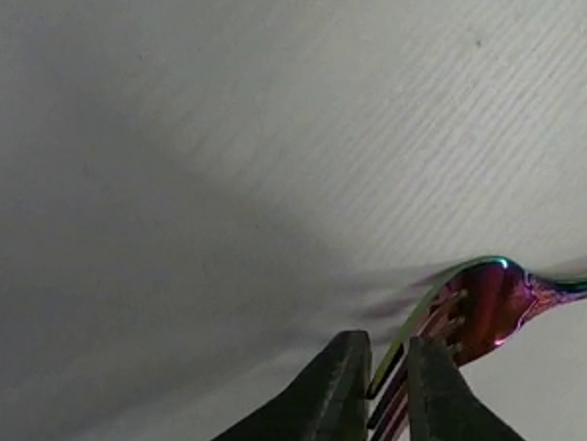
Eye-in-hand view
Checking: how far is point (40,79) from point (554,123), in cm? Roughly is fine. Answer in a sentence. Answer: In the real scene, point (40,79) and point (554,123) are separated by 11 cm, point to point.
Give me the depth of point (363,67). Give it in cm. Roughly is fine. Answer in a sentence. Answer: Point (363,67) lies at roughly 14 cm from the camera.
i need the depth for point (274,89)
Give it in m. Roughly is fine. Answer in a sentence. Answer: From the viewpoint of this photo, point (274,89) is 0.13 m away.
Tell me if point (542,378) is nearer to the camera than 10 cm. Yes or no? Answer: No.
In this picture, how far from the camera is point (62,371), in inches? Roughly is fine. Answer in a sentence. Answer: The distance between the lens and point (62,371) is 5 in.
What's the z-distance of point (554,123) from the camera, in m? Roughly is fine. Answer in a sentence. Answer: Point (554,123) is at a depth of 0.17 m.
